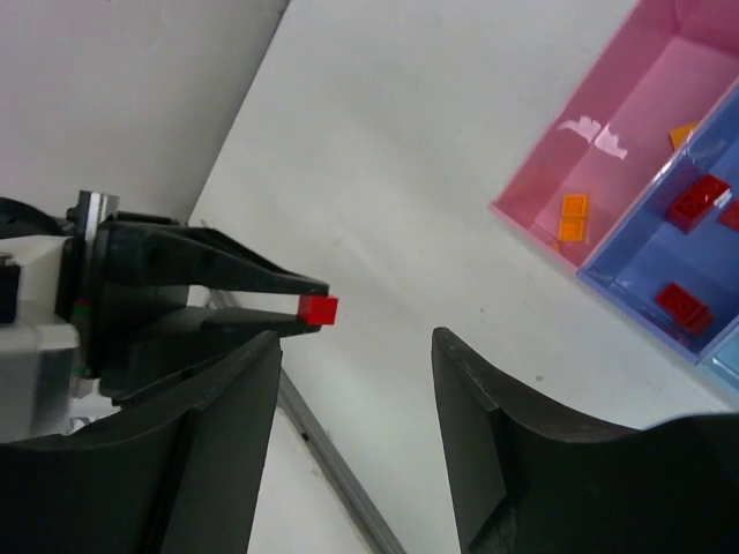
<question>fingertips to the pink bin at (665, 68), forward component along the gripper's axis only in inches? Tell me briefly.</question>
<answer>8.8 inches.</answer>
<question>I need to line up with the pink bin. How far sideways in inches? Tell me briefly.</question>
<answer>8.1 inches right or so.</answer>
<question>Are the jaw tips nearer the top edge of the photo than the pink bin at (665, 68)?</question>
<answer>No.</answer>
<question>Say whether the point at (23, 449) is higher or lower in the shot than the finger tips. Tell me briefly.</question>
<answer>In the shot, the point at (23, 449) appears lower than the finger tips.</answer>
